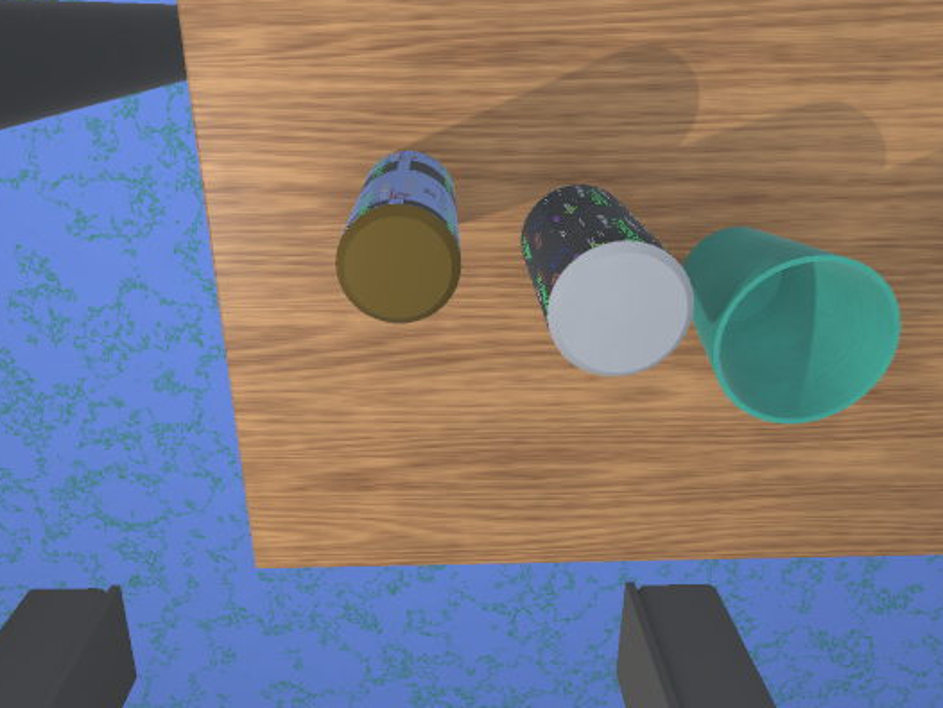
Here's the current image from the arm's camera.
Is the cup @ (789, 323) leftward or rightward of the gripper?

Right.

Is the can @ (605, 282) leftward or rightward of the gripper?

Right.

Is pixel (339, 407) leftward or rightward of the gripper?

Left.

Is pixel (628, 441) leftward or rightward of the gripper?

Right.

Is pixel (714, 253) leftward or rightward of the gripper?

Right.

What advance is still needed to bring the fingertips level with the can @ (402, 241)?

20.0 cm.

